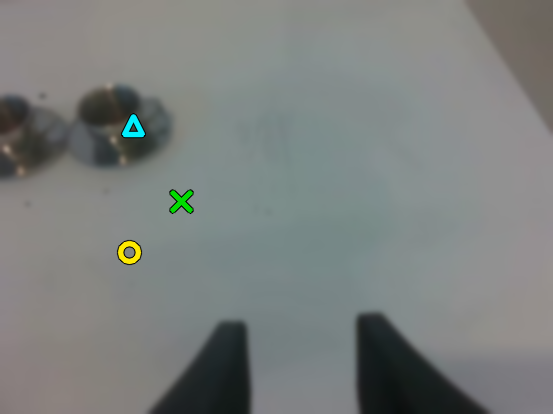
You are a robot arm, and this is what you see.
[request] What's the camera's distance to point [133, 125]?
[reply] Approx. 18.3 inches
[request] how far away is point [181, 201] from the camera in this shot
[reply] Approx. 17.5 inches
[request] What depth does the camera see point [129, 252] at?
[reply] Approx. 16.3 inches
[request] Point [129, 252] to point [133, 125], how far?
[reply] Approx. 4.7 inches
